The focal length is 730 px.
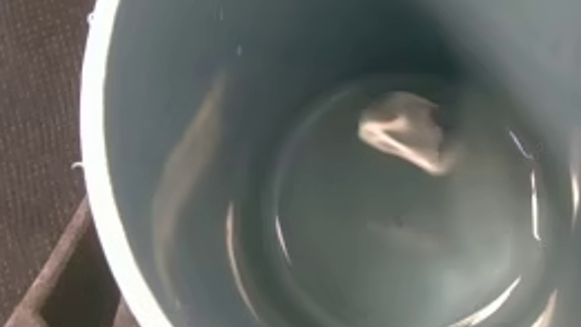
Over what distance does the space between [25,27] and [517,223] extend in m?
0.133

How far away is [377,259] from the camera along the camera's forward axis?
0.610 feet

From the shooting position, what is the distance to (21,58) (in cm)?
18.5

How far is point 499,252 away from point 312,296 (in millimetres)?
49

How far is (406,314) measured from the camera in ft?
0.598

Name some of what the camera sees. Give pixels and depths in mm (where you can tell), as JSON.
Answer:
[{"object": "little water", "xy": [401, 216]}, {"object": "teal cup", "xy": [450, 116], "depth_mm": 187}]

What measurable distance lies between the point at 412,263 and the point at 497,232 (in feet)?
0.076

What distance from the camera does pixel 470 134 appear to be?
0.186m

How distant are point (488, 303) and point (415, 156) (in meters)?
0.042

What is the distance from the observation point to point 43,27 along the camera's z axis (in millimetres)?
185

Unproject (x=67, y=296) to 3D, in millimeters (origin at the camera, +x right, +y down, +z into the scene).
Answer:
(-34, 21, 117)

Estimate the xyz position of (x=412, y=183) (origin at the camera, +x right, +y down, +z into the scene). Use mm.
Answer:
(32, 5, 188)

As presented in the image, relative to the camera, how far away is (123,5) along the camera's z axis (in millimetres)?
96

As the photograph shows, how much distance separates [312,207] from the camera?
7.48 inches

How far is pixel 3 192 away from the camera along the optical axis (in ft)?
0.591
